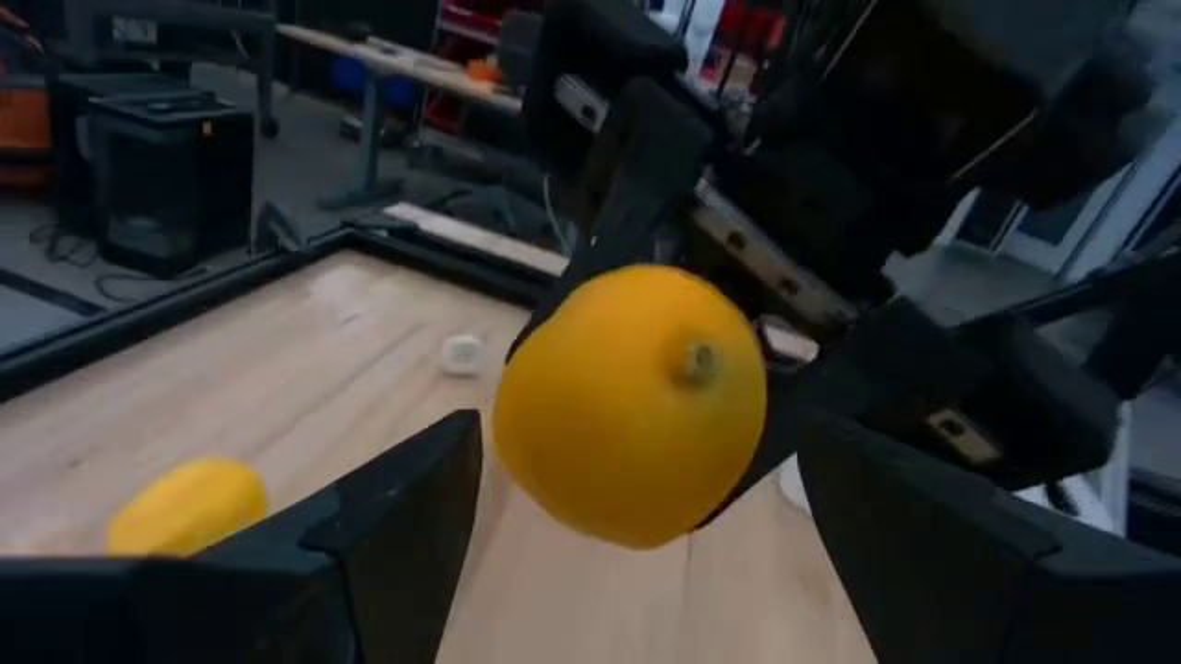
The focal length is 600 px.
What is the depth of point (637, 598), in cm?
32.4
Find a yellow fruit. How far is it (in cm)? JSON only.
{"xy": [630, 412], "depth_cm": 10.1}
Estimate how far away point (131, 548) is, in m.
0.234
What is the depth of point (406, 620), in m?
0.075
